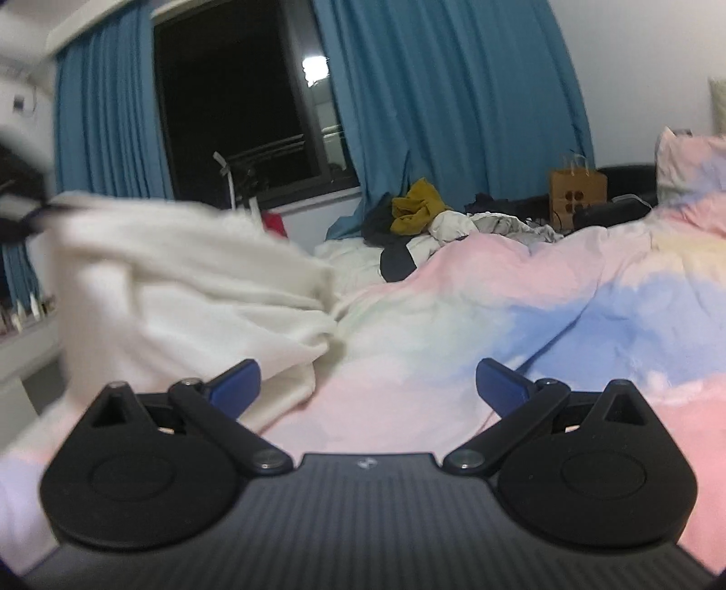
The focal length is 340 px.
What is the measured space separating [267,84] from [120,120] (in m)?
0.911

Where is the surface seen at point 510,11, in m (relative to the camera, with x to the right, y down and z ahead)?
(0.817, -1.593, 1.355)

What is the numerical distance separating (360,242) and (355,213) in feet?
0.754

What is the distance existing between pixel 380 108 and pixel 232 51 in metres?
1.024

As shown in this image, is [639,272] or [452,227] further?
[452,227]

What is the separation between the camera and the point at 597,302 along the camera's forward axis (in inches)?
15.30

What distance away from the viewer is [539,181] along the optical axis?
63.52 inches

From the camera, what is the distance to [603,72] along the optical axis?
1.228 meters

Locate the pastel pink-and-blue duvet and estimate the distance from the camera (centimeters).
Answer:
(499, 291), 44.3 centimeters

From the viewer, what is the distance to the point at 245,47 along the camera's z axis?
153.5 cm

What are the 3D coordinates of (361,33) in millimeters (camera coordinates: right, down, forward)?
(-42, -1250, 1350)

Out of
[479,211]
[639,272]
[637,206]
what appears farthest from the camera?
[479,211]

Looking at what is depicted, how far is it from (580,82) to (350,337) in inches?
79.93

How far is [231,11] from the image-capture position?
1.443 metres

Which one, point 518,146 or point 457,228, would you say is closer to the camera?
point 457,228

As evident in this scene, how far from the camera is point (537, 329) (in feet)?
1.162

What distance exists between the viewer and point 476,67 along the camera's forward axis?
1443mm

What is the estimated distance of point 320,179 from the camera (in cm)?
170.2
